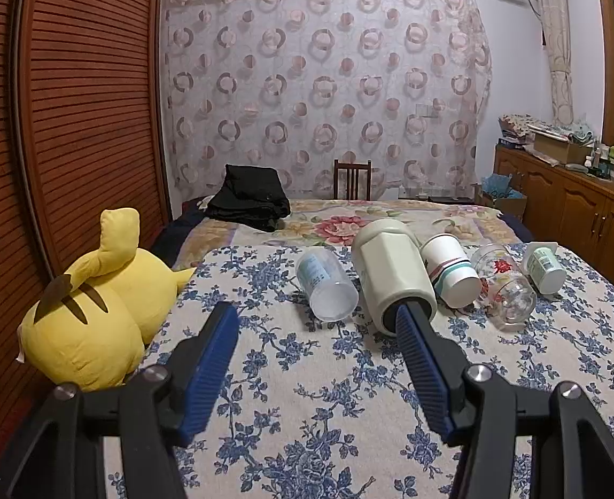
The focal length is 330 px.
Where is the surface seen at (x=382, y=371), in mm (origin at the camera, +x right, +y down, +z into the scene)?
(72, 119, 299)

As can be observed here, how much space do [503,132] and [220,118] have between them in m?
2.04

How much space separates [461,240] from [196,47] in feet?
6.48

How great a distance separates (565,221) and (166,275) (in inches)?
72.03

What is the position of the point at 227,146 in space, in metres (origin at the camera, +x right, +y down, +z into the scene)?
(-0.540, -0.691, 2.101)

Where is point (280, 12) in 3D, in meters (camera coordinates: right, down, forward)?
(-0.190, -1.521, 1.710)

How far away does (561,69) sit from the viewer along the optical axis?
1.43 m

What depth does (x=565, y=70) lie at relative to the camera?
141.6 centimetres

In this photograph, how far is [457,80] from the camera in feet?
6.02

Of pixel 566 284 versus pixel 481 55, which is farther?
pixel 481 55

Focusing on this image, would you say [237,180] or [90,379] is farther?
[237,180]

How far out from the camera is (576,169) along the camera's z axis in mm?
1306

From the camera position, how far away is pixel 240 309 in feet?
1.29

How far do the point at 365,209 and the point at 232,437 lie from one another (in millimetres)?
1339

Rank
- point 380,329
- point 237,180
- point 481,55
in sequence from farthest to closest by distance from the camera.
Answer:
point 481,55 > point 237,180 > point 380,329

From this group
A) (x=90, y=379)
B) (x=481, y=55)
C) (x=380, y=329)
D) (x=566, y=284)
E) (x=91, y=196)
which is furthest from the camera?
(x=481, y=55)

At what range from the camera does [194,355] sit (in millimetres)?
88

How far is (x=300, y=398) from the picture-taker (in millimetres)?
272

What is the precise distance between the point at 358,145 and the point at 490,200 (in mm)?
939

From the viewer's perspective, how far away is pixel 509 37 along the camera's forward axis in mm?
1672

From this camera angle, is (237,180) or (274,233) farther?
(237,180)

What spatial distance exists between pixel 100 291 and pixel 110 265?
58 mm

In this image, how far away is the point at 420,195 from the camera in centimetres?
220.2
